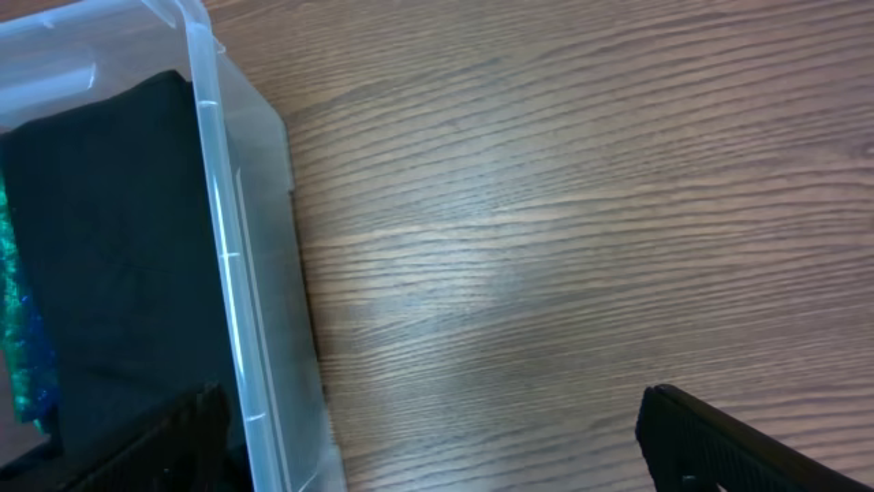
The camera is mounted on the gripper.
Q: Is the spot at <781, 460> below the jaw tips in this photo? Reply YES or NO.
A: YES.
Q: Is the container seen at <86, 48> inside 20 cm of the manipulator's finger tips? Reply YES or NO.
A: NO.
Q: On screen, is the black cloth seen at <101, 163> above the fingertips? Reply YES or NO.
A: YES.
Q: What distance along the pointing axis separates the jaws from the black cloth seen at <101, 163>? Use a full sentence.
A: Along the gripper's pointing direction, the black cloth seen at <101, 163> lies ahead of the fingertips by 23.3 cm.
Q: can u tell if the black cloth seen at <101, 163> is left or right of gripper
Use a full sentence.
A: To line up with the black cloth seen at <101, 163>, the gripper must shift left.
